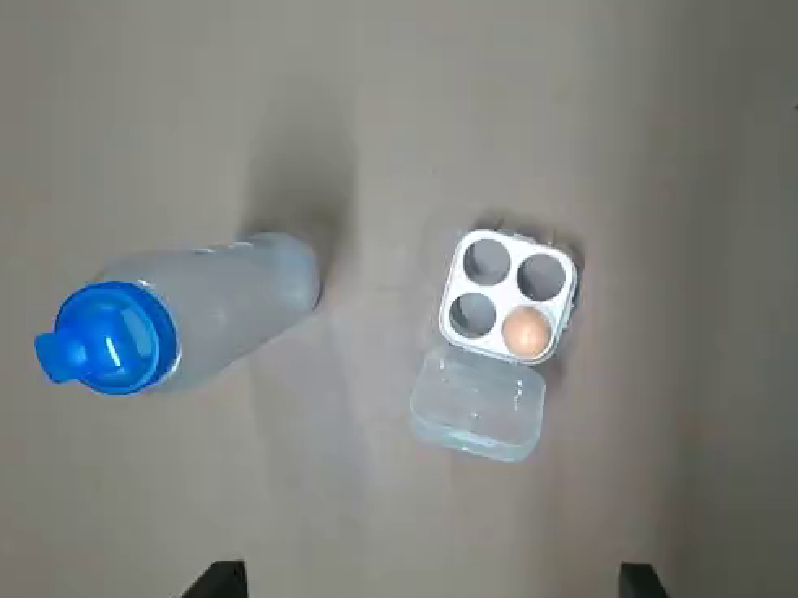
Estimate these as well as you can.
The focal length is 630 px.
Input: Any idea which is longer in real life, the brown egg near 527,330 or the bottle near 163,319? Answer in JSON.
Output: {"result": "bottle"}
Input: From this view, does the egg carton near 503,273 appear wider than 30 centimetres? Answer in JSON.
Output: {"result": false}
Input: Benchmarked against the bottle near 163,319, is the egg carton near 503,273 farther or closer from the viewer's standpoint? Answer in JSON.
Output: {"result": "farther"}
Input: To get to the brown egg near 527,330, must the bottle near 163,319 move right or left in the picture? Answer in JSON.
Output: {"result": "right"}
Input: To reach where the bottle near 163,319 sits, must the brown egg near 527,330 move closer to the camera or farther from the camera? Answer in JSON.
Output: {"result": "closer"}
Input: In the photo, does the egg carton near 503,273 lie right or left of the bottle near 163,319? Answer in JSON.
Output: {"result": "right"}
